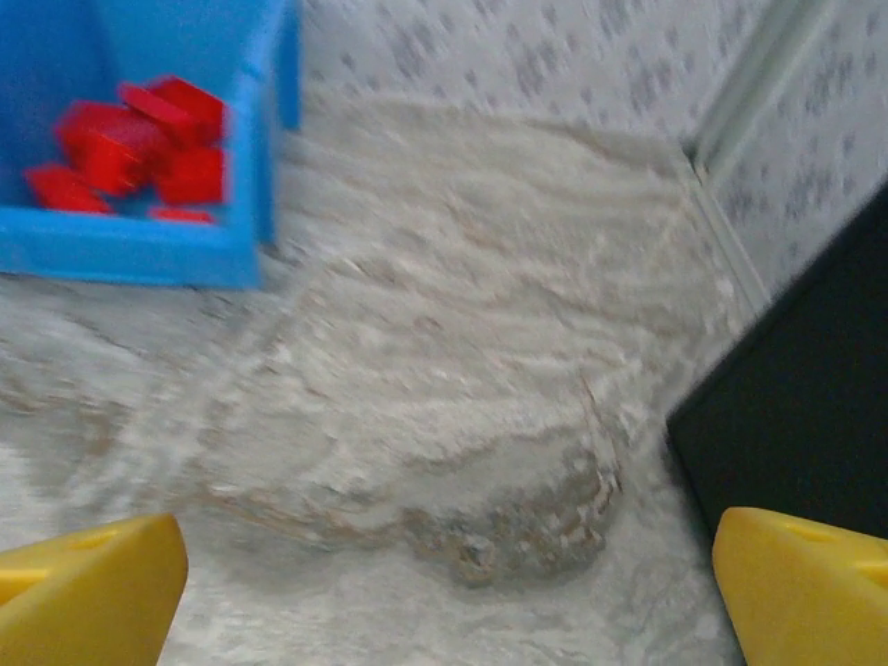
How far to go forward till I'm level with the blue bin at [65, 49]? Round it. Approx. 13in.
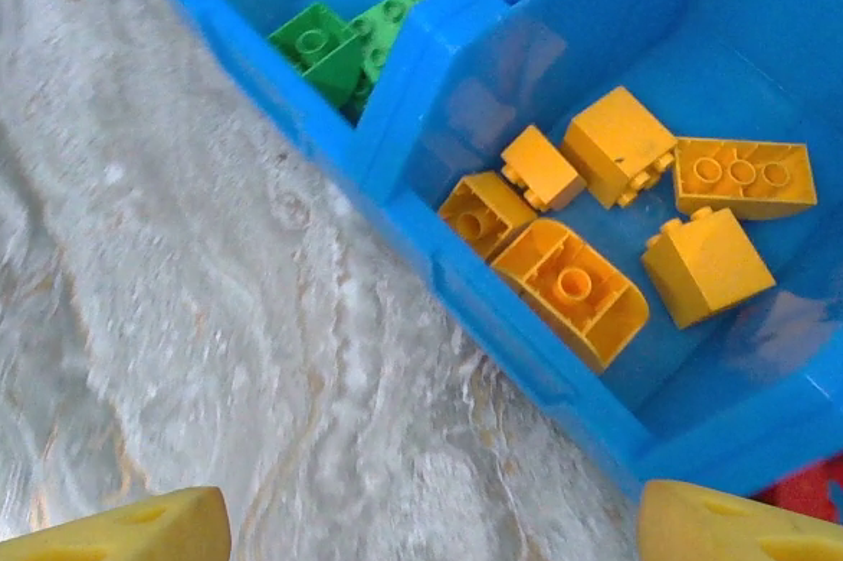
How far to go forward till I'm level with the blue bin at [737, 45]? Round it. Approx. 10in.
